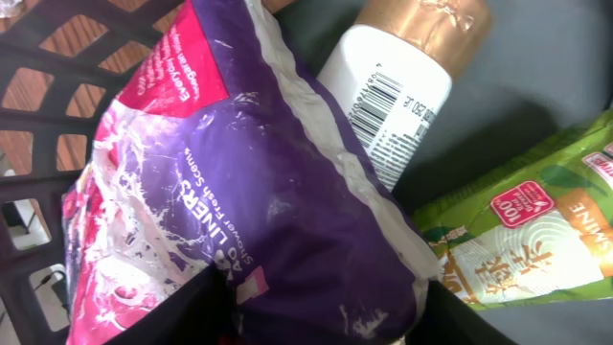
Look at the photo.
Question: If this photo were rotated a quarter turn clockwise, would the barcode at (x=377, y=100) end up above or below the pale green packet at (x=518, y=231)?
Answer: Above.

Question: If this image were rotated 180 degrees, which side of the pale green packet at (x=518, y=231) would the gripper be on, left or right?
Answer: Right.

